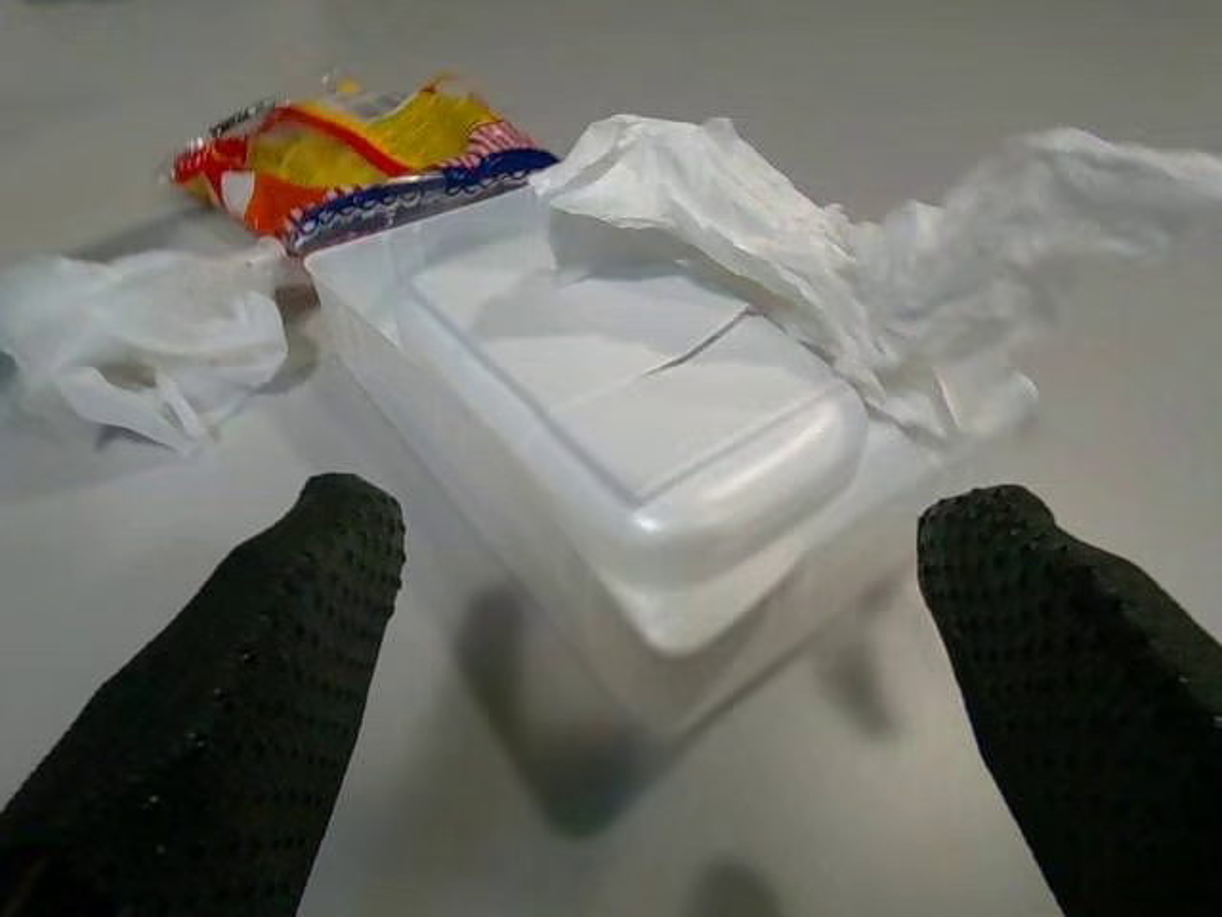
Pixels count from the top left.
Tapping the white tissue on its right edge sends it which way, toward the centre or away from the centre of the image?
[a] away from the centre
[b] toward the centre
a
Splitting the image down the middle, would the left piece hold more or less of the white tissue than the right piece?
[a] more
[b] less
a
